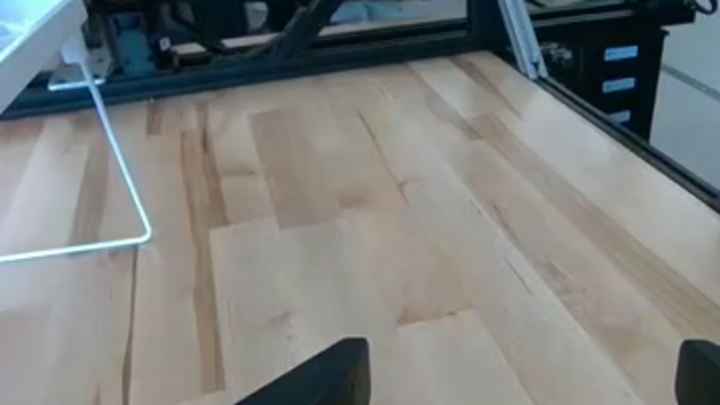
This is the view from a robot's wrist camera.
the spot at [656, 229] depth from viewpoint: 15.5 inches.
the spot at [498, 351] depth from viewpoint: 12.3 inches.
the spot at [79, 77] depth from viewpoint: 27.2 inches.
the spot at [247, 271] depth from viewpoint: 15.9 inches.
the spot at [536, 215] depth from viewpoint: 16.7 inches.
